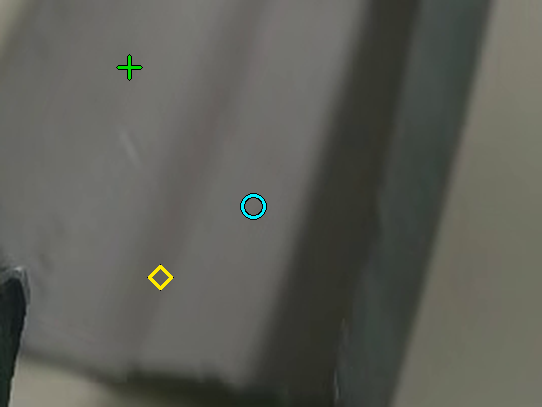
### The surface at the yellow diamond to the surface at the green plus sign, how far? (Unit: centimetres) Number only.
7.0

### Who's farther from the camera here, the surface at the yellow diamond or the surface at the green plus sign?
surface at the green plus sign

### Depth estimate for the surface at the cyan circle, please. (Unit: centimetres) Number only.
21.6

